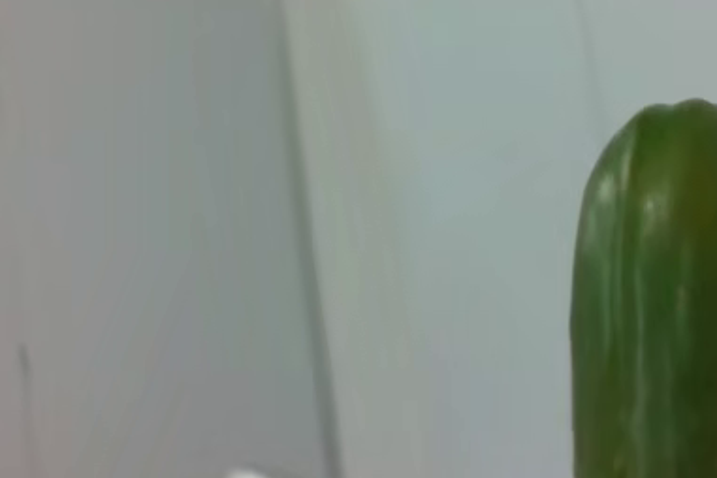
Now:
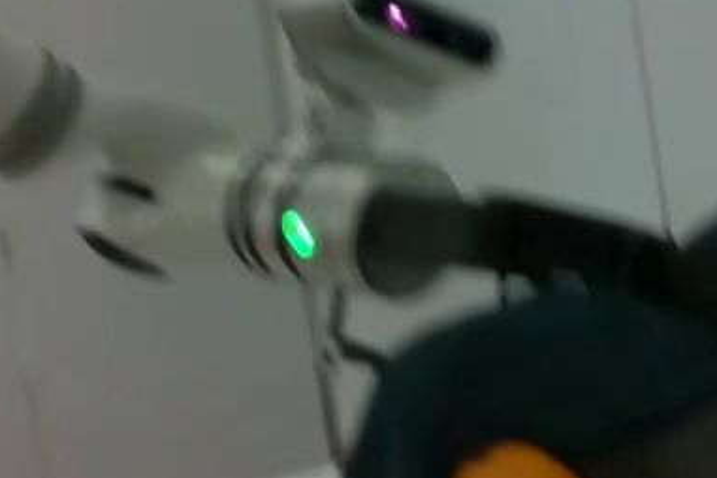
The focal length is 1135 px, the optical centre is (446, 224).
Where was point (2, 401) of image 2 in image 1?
out of view
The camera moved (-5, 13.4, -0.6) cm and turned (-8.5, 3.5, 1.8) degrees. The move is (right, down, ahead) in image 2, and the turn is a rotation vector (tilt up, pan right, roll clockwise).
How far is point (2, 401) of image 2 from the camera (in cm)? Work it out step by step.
Match in image 1: out of view, so can't triangulate
Depth by eye: about 144.1 cm
